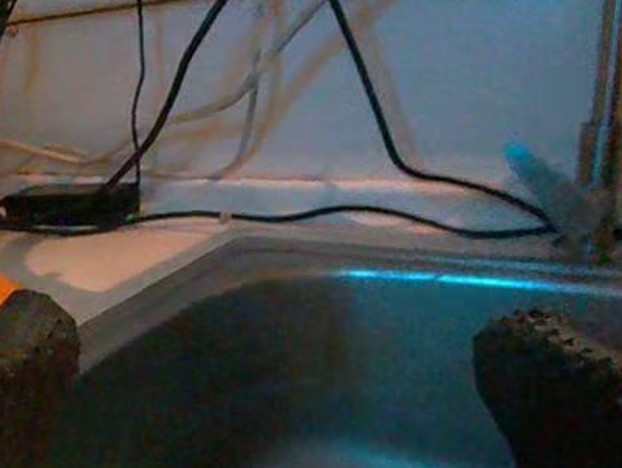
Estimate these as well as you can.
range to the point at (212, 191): 58.5cm
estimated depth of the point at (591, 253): 42.2cm
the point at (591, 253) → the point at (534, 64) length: 13.4cm
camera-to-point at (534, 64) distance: 44.9cm
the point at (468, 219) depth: 49.1cm
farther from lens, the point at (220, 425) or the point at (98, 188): the point at (98, 188)
